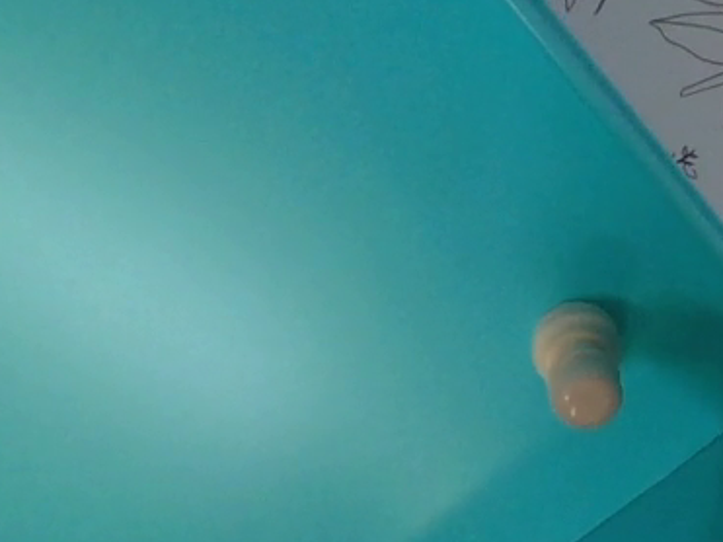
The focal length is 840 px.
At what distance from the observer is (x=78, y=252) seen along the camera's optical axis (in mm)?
161

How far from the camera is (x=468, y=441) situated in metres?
0.158

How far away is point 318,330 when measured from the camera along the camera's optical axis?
0.158 metres

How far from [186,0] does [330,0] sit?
0.92 inches

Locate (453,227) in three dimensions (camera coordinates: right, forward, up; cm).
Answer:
(1.6, 14.7, 0.8)

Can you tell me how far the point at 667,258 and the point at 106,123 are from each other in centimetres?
9.9

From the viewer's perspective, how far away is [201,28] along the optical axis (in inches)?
5.76

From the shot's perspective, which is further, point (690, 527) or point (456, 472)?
point (456, 472)

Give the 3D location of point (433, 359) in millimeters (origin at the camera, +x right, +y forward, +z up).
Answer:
(14, 155, -16)

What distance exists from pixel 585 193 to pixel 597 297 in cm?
1.9

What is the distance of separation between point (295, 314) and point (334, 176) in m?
0.027

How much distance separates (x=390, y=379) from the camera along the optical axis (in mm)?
158

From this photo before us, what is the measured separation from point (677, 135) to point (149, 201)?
0.303ft

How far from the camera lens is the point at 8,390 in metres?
0.172

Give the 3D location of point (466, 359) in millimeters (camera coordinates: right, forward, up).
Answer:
(20, 154, -16)

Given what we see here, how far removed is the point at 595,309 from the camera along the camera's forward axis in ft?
0.475

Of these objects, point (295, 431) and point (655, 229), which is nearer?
point (655, 229)

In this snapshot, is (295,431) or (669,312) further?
(295,431)

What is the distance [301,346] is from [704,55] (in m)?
0.088

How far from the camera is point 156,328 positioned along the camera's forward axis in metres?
0.163

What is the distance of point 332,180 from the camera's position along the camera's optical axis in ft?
0.489
